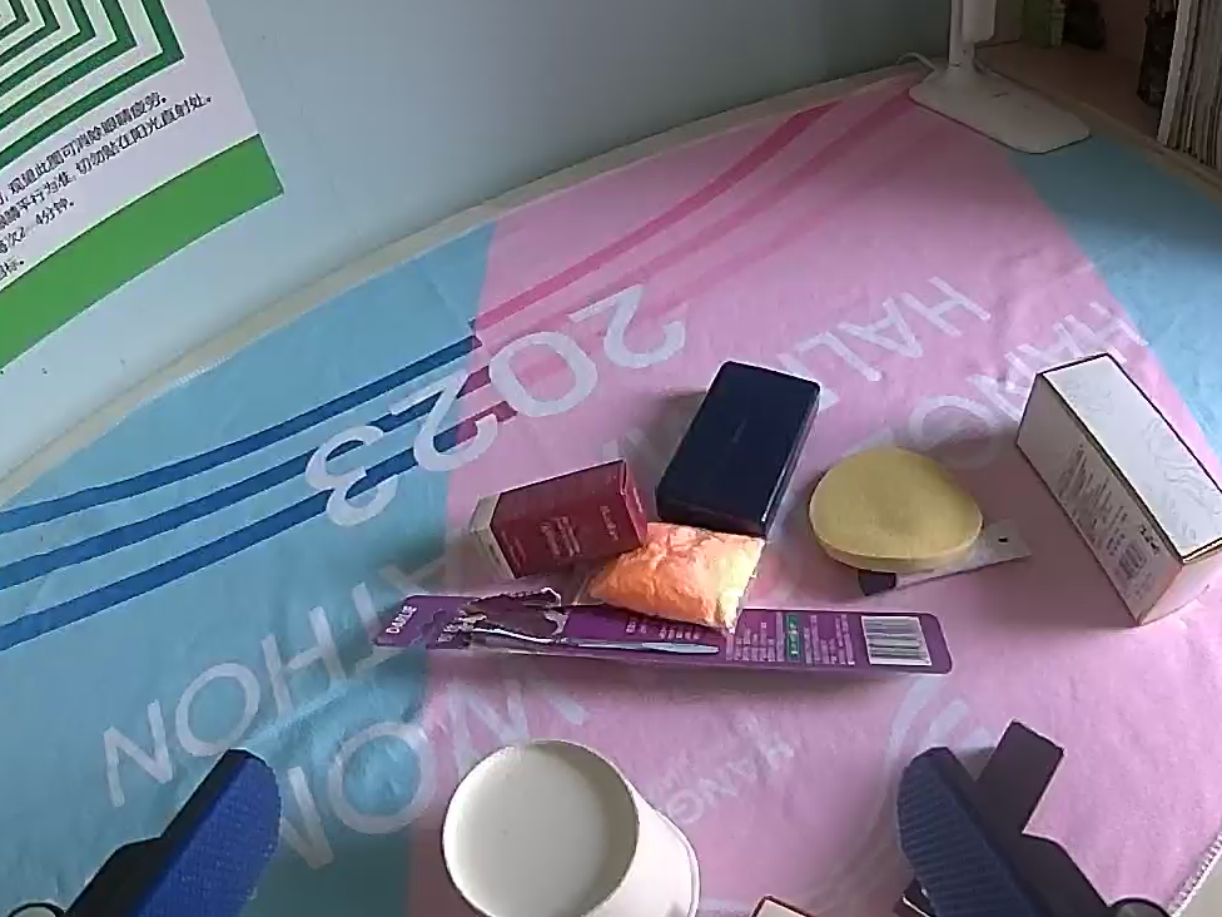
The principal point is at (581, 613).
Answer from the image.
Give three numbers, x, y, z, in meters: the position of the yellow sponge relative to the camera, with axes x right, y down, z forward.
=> (0.124, -0.022, 0.312)
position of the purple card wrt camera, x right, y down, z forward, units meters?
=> (0.084, 0.031, 0.283)
